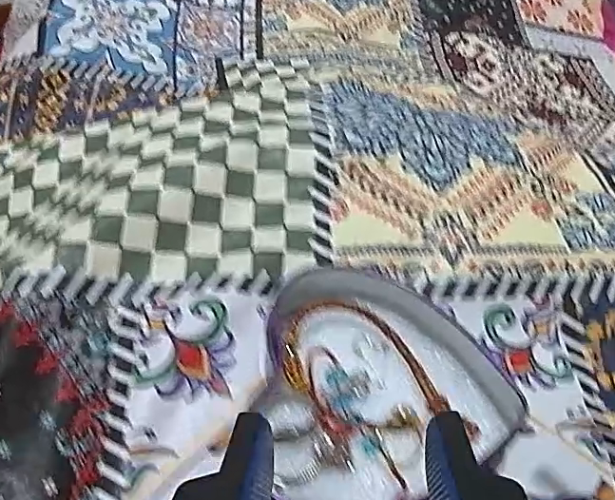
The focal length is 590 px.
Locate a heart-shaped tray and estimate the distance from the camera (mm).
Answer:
(474,352), 206 mm

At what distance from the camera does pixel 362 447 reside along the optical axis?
18.7 centimetres

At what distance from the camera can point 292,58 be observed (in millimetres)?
532

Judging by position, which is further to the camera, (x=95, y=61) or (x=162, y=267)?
(x=95, y=61)

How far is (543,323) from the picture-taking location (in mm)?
257

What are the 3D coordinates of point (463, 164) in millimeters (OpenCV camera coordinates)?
(81, -45, 298)

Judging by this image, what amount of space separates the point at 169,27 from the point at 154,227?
354mm

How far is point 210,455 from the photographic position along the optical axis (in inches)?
7.91

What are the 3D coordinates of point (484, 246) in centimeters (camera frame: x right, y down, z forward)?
(8.3, -0.2, 26.6)

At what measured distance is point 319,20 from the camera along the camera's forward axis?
1.870 ft

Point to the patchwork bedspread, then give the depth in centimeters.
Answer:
[180,204], 26.1 centimeters

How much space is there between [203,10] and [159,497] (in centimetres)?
50.0

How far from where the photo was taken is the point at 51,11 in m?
0.47

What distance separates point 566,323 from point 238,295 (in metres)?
0.15

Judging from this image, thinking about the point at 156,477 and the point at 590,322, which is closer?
the point at 156,477

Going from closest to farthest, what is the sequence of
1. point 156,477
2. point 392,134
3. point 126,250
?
point 156,477, point 126,250, point 392,134

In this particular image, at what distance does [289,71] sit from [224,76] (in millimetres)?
58

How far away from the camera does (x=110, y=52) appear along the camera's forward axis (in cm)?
46.2

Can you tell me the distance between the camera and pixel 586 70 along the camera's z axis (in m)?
0.62
